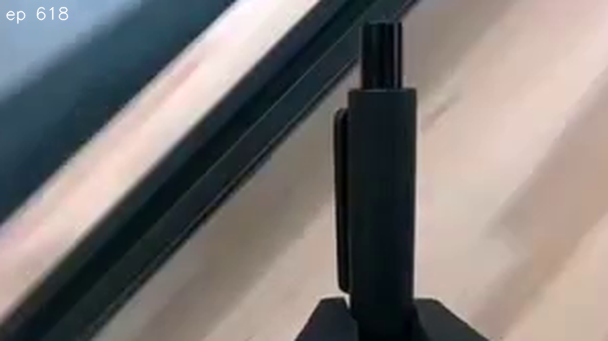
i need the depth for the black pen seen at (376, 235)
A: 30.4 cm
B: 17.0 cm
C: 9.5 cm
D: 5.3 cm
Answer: C: 9.5 cm
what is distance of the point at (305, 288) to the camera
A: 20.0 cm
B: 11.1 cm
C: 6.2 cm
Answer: A: 20.0 cm
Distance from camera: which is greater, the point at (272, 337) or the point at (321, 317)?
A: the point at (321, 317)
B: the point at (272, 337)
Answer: B: the point at (272, 337)
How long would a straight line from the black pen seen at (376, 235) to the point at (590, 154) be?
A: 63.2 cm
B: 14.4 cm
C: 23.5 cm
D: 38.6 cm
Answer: B: 14.4 cm
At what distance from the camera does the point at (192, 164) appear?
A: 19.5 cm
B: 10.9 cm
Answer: A: 19.5 cm
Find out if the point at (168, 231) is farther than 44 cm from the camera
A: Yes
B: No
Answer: B: No
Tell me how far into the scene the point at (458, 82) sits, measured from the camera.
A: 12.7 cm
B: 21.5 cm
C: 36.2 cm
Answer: B: 21.5 cm
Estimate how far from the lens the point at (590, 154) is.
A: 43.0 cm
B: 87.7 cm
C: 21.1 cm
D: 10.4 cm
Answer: C: 21.1 cm
